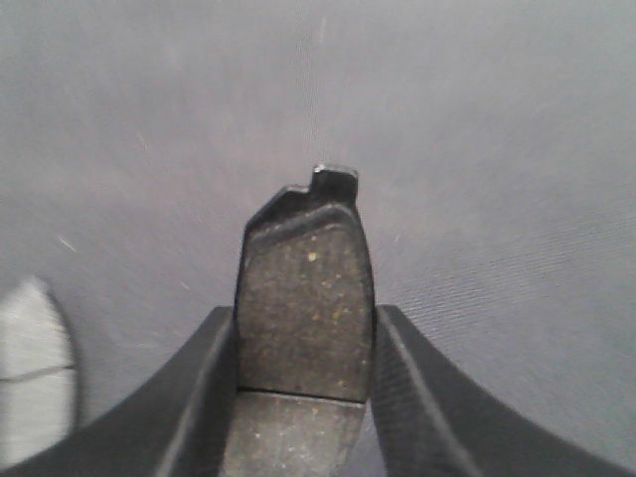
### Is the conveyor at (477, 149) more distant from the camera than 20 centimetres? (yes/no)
Yes

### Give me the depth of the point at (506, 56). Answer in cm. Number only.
39.5

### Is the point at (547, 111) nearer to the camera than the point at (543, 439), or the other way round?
point at (543, 439)

